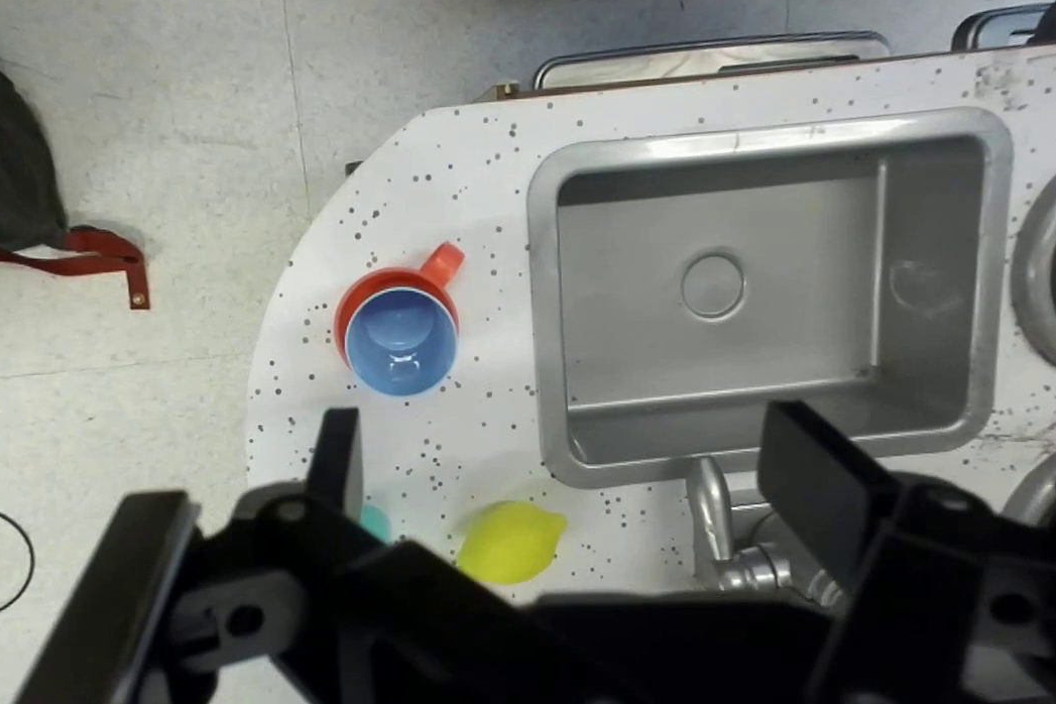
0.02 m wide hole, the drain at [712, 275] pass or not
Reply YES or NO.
NO
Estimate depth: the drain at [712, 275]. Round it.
About 45 cm.
